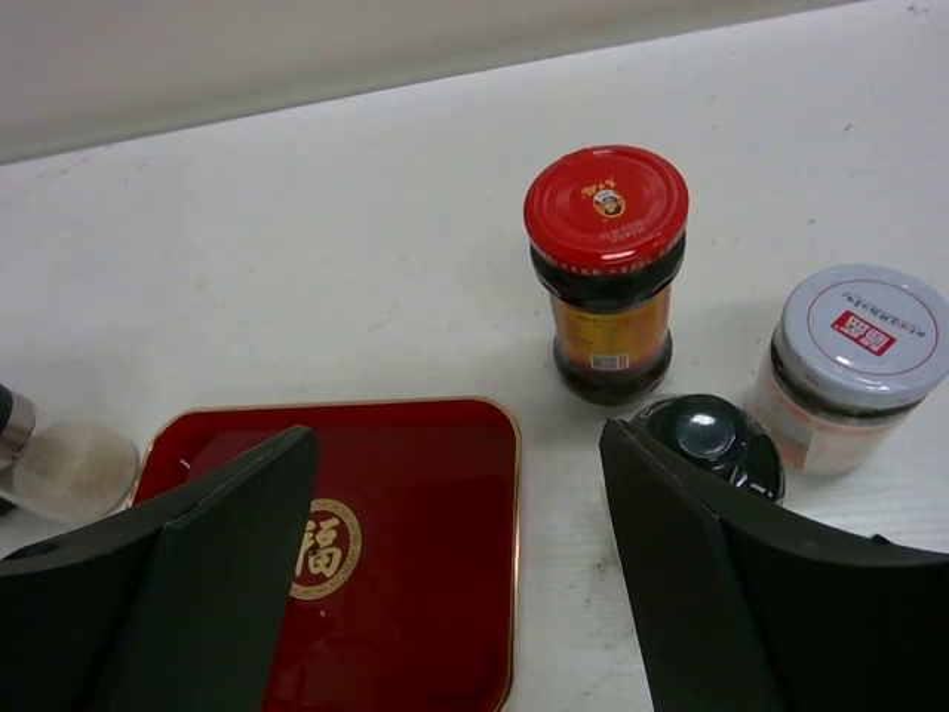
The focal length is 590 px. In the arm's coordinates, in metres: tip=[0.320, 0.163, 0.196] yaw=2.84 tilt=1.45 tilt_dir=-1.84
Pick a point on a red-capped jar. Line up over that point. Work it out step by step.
Red-capped jar: at (608, 208)
Spot straight below the gripper: (552, 584)
Offset right in the image: about 0.050 m
Offset up in the image: about 0.113 m
Image right, in the arm's axes = (cos(yaw), sin(yaw)) = (cos(2.84), sin(2.84)) = (-0.955, 0.297)
Image up, in the arm's axes = (-sin(yaw), cos(yaw)) = (-0.297, -0.955)
Move = offset right * image right + offset up * image up = 0.050 * (-0.955, 0.297) + 0.113 * (-0.297, -0.955) = (-0.081, -0.093) m
New position = tip + move = (0.320, 0.163) + (-0.081, -0.093) = (0.239, 0.070) m
Length of the move = sqrt((-0.081)^2 + (-0.093)^2) = 0.123 m
Already lined up (within 0.02 m)? 0.123 >= 0.02, so no
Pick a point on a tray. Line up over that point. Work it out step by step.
Tray: at (401, 616)
Spot straight below the gripper: (552, 584)
Offset right in the image: about -0.079 m
Offset up in the image: about -0.012 m
Image right, in the arm's axes = (cos(yaw), sin(yaw)) = (cos(2.84), sin(2.84)) = (-0.955, 0.297)
Image up, in the arm's axes = (-sin(yaw), cos(yaw)) = (-0.297, -0.955)
Move = offset right * image right + offset up * image up = -0.079 * (-0.955, 0.297) + (-0.012) * (-0.297, -0.955) = (0.079, -0.012) m
New position = tip + move = (0.320, 0.163) + (0.079, -0.012) = (0.399, 0.151) m
Length of the move = sqrt(0.079^2 + (-0.012)^2) = 0.080 m
Already lined up (within 0.02 m)? 0.080 >= 0.02, so no
